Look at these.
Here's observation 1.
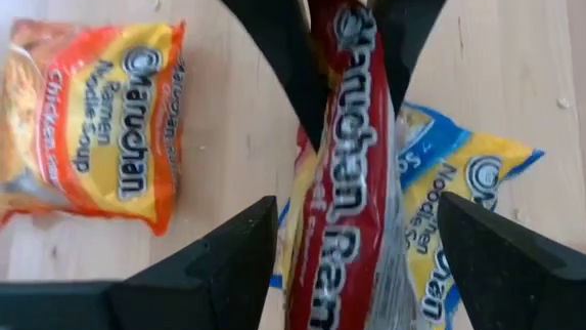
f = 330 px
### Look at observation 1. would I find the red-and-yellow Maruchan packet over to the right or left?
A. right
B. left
B

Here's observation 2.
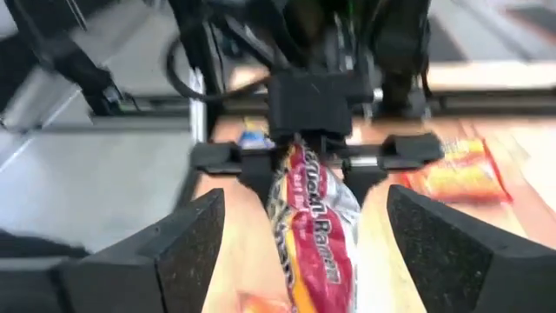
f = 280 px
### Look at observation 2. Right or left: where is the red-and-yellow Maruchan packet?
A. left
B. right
B

